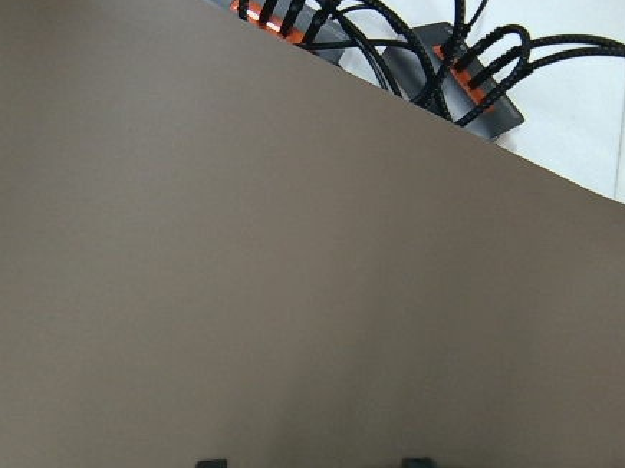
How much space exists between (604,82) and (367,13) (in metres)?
0.209

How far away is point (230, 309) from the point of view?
0.915 ft

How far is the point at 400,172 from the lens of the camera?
33.6 centimetres

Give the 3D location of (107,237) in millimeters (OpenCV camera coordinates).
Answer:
(-85, 1, 270)

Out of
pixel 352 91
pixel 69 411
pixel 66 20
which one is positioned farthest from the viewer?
pixel 352 91

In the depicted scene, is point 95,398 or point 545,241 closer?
point 95,398

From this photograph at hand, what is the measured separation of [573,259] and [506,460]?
0.375ft

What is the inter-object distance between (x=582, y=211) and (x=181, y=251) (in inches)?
8.62

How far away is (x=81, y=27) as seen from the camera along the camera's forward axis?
0.300 meters

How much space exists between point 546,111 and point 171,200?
1.029ft

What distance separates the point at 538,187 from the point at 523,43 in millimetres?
83

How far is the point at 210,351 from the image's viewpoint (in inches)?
10.59

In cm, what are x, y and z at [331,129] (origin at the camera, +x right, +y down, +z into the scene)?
(0.9, -5.1, 33.0)

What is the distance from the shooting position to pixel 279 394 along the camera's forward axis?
273 millimetres

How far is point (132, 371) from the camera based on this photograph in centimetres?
25.5

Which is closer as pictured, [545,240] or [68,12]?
[68,12]

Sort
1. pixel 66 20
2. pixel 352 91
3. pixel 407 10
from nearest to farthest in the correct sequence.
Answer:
pixel 66 20 → pixel 352 91 → pixel 407 10

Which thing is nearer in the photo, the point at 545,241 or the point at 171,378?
the point at 171,378

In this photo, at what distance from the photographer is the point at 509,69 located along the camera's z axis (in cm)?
45.3

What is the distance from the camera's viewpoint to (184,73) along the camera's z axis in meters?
0.311

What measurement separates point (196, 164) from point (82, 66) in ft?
0.218

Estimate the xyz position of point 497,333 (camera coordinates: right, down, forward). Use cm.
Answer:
(8.8, 4.8, 32.4)

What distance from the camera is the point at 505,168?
361 millimetres
